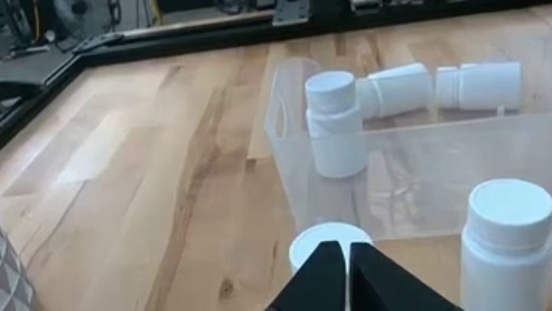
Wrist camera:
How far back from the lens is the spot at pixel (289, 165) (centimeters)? 29.8 centimetres
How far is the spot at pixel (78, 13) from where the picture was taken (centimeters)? 338.8 centimetres
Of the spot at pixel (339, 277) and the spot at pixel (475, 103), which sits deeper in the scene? the spot at pixel (475, 103)
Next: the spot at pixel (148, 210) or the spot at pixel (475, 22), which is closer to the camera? the spot at pixel (148, 210)
